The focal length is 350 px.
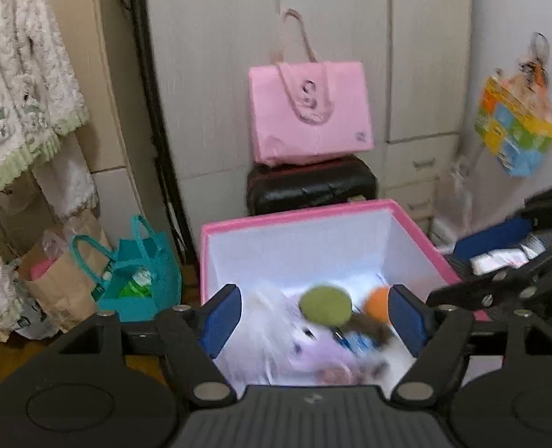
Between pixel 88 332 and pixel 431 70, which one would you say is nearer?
pixel 88 332

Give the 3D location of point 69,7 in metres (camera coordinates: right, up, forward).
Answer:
(-0.627, 0.617, 0.731)

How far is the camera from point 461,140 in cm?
119.4

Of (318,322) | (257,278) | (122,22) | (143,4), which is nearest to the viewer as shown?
(318,322)

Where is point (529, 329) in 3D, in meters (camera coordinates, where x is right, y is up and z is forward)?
(0.070, -0.031, 0.075)

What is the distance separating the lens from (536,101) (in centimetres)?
71.8

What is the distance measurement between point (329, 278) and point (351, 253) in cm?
4.2

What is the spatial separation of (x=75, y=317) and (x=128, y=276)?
21.1 cm

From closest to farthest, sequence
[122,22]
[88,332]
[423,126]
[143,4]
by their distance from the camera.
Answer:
[88,332], [143,4], [122,22], [423,126]

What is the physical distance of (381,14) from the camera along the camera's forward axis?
865mm

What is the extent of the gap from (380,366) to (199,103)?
0.851 m

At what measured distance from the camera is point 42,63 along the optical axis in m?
0.681

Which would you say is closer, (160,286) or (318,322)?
(318,322)

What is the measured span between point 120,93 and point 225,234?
0.883 meters

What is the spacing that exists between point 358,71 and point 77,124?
79.1cm

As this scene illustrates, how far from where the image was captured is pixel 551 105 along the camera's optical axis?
0.702 m

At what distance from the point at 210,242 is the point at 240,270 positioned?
52 millimetres

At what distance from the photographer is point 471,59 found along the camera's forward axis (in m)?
1.012

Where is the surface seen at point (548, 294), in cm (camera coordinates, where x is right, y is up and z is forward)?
(10.1, -2.8, 9.9)

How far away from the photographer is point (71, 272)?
0.844 meters

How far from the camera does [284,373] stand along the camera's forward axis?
287 millimetres

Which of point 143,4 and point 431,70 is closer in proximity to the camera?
point 143,4

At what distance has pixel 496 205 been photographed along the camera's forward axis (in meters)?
1.061
